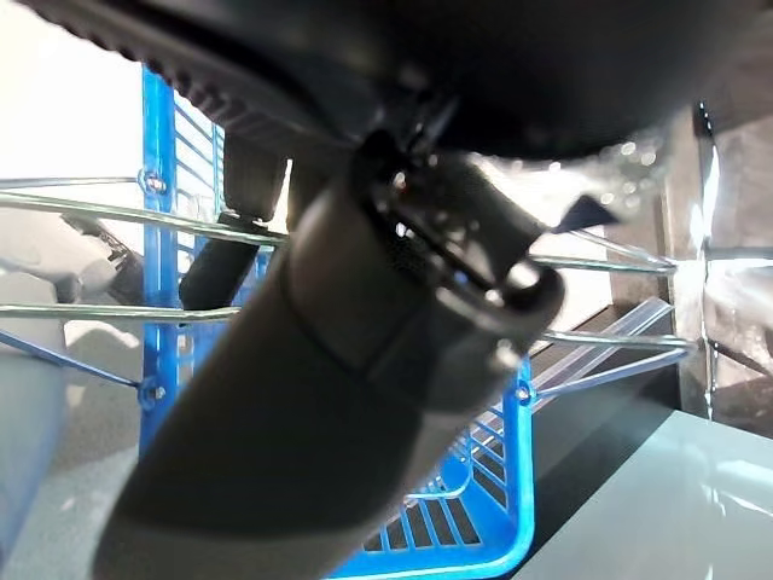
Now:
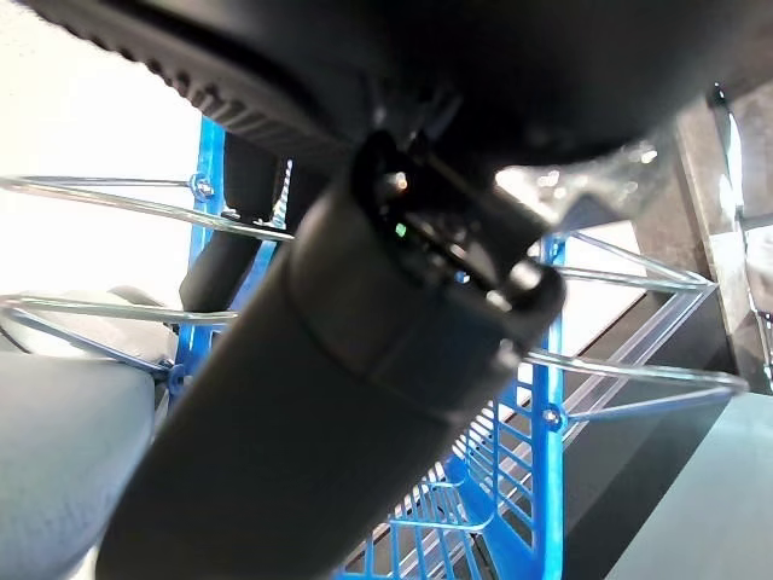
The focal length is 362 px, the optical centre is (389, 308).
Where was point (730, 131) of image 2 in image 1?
[711, 162]
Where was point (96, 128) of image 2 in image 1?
[73, 46]
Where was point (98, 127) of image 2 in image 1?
[76, 45]
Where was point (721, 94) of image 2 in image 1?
[709, 125]
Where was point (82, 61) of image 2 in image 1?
out of view
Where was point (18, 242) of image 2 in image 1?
out of view
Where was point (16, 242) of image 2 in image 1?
out of view
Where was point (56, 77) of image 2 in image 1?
out of view
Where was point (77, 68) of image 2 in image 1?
out of view
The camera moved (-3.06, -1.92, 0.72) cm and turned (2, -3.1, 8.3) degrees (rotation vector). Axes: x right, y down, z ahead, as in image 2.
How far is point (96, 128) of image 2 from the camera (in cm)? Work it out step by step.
Match in image 1: (73, 46)
Lens distortion: too large to triangulate
Depth: about 43.4 cm
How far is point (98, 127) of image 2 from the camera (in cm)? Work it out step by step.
Match in image 1: (76, 45)
Lens distortion: too large to triangulate
Depth: about 43.5 cm
